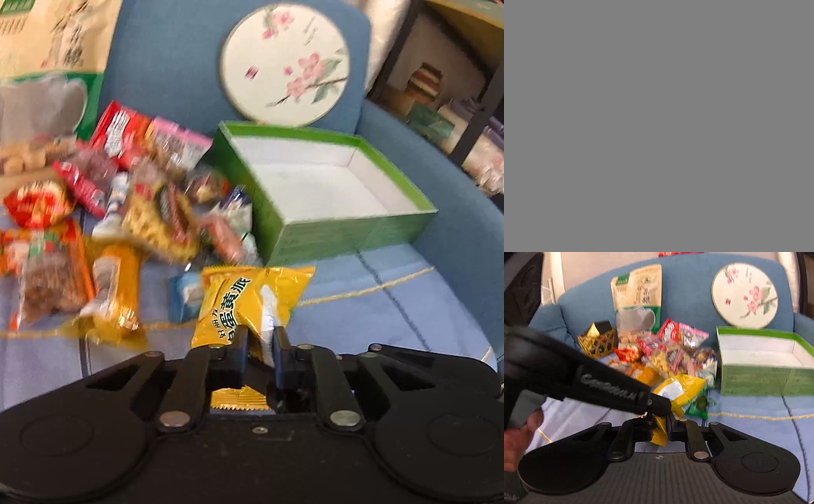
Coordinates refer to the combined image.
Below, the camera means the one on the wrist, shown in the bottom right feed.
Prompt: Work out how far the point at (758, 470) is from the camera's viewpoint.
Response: 3.9 cm

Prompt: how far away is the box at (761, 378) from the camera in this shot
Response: 20.2 cm

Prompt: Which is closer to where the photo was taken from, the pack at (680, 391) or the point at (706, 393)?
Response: the pack at (680, 391)

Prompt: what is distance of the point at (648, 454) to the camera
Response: 5.8 cm

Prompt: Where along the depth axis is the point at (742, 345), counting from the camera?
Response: 36.7 cm

